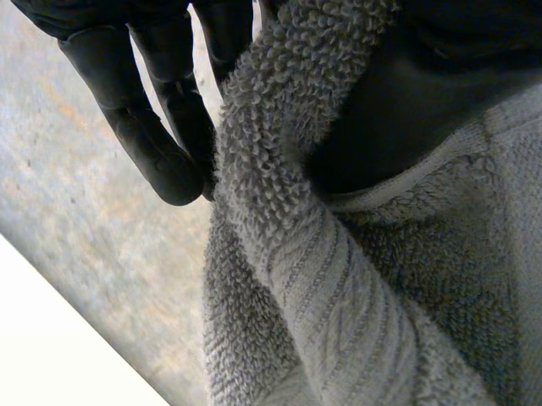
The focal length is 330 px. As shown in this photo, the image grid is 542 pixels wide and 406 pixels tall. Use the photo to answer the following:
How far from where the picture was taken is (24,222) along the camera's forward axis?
0.575 meters

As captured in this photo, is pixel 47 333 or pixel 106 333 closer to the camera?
pixel 47 333

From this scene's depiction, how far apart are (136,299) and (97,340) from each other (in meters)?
0.090

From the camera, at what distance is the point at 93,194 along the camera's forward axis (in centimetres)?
58.7

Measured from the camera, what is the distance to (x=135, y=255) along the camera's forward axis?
1.984ft

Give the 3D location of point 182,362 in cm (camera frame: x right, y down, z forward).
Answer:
(-17.0, 29.9, 63.0)

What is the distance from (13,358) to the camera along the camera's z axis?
42.3 cm

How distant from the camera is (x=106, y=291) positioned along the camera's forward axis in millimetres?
601

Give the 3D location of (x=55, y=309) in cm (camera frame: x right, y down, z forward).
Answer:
(-35.8, 17.3, 54.5)

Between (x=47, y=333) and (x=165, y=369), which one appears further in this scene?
(x=165, y=369)

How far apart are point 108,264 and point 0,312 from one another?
0.169 m

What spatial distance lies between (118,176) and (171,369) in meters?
0.375

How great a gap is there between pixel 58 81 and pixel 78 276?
0.339 m

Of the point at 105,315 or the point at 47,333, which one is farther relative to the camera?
the point at 105,315

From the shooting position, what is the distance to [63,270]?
1.931 feet

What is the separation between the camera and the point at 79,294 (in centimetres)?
59.5

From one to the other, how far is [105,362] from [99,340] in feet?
0.145

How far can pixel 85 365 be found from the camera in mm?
511

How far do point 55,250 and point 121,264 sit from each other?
0.115 metres

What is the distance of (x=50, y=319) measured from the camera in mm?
521

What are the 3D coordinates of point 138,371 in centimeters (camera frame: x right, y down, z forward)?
(-24.8, 30.9, 61.3)
